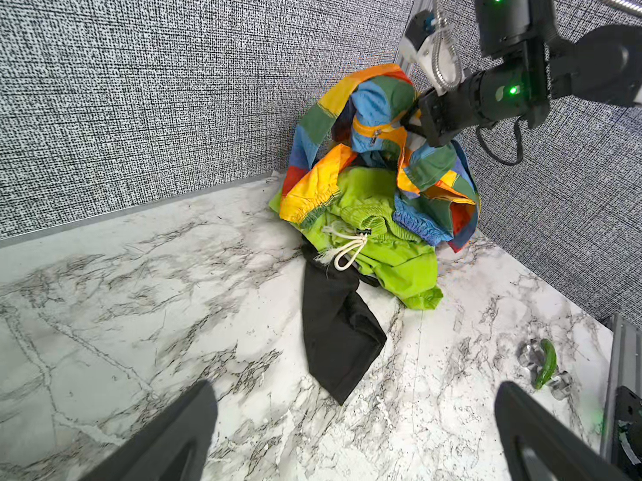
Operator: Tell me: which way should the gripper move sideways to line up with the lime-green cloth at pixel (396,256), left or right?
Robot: right
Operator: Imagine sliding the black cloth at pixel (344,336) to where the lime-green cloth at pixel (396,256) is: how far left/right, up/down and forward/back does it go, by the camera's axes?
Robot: right by 8.1 centimeters, up by 9.8 centimeters, forward by 5.8 centimeters
